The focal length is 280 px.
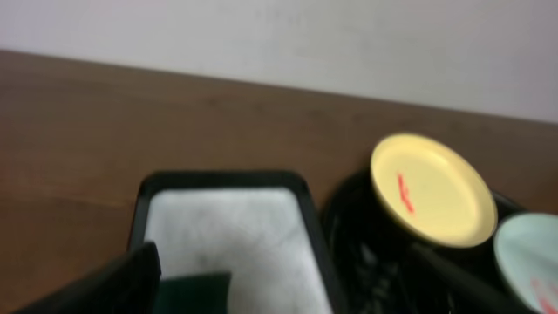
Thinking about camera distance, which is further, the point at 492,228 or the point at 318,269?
the point at 492,228

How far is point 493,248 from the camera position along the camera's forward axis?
0.364 meters

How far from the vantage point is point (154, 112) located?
461mm

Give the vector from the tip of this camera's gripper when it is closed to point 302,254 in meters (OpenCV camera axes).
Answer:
(0.024, 0.069, 0.205)

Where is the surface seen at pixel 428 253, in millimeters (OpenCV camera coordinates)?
(43, 28, 82)

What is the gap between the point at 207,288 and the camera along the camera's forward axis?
243 millimetres

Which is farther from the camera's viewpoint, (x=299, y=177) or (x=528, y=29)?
(x=528, y=29)

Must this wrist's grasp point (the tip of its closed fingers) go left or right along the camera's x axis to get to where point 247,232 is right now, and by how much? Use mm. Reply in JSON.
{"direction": "left", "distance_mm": 35}

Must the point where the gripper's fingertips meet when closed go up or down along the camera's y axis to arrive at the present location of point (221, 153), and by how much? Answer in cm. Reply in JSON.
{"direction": "up", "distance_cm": 4.0}

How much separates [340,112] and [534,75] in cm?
48.9

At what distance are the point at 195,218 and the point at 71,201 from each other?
0.142m

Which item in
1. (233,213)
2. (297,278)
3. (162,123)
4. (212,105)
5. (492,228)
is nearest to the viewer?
(297,278)

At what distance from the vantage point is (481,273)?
0.334 meters

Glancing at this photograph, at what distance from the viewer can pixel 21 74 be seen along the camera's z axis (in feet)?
1.558

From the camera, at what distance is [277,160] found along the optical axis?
16.88 inches

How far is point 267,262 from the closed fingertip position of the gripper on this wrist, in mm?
206

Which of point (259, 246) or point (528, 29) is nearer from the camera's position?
point (259, 246)

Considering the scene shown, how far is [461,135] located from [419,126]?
0.309 feet

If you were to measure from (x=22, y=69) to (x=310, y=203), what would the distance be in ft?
1.793

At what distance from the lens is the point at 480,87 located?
2.173 feet

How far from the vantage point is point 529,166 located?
0.550 metres

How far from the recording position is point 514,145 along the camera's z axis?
23.91 inches

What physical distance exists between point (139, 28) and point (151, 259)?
554mm

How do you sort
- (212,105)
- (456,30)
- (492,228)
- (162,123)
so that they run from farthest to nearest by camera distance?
1. (456,30)
2. (212,105)
3. (162,123)
4. (492,228)

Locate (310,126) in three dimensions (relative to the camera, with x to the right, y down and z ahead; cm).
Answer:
(5.6, -5.7, 51.8)

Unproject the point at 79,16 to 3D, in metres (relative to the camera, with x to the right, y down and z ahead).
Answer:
(-0.357, -0.251, 0.498)

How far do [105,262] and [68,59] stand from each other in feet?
1.507
